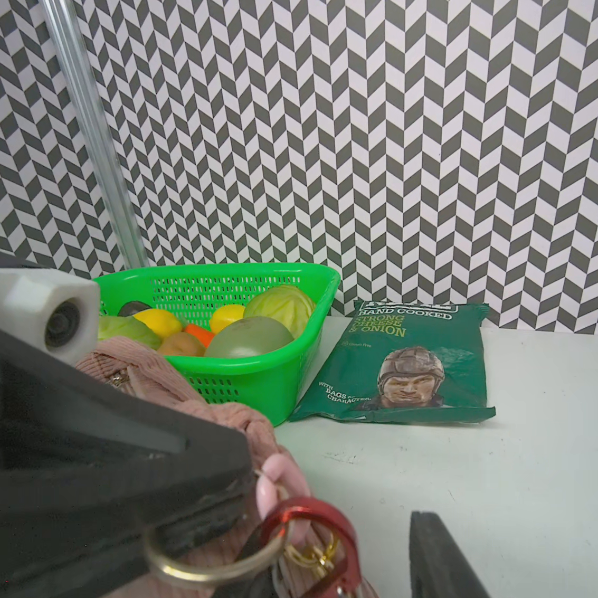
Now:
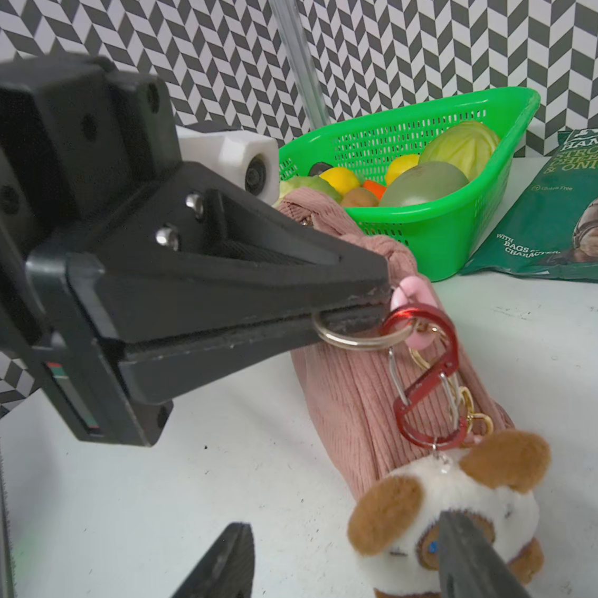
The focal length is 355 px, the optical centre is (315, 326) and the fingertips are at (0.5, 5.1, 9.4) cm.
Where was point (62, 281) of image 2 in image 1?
out of view
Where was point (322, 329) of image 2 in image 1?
[158, 558]
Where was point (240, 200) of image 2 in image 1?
[32, 367]
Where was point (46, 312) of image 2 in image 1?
out of view
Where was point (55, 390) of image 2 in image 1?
out of view
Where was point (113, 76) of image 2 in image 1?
out of view
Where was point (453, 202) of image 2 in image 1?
[281, 357]
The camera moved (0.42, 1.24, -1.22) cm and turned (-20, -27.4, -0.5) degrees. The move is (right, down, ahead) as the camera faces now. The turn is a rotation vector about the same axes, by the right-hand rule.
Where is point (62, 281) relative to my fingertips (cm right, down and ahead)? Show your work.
Same point in image 1: out of view, so can't triangulate
Depth by eye ~ 8.1 cm
Right of the camera = (x - centre x) * depth / focal length = (62 - 315) * 8.1 / 355 = -5.8 cm
Down from the camera = (y - centre y) * depth / focal length = (281 - 326) * 8.1 / 355 = -1.0 cm
Offset = (right, down, depth) - fingertips = (-5.8, -1.0, 8.1) - (0.5, 5.1, 9.4) = (-6.3, -6.1, -1.3) cm
Would closing now pinch that exact spot? no
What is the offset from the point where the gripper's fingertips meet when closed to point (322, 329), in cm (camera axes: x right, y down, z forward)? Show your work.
Same point in image 1: (158, 558)
Lens distortion: small, but non-square pixels can throw off triangulation
Depth by eye ~ 11.3 cm
Right of the camera = (x - centre x) * depth / focal length = (322 - 315) * 11.3 / 355 = 0.2 cm
Down from the camera = (y - centre y) * depth / focal length = (329 - 326) * 11.3 / 355 = 0.1 cm
Offset = (right, down, depth) - fingertips = (0.2, 0.1, 11.3) - (0.5, 5.1, 9.4) = (-0.3, -5.0, 1.9) cm
Would closing now pinch that exact spot? no
